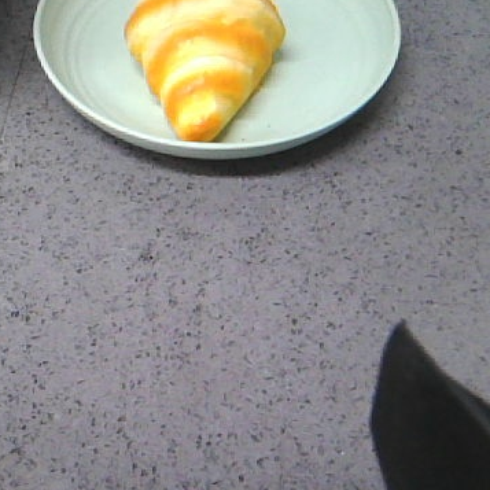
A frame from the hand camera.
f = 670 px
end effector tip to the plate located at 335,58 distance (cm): 31
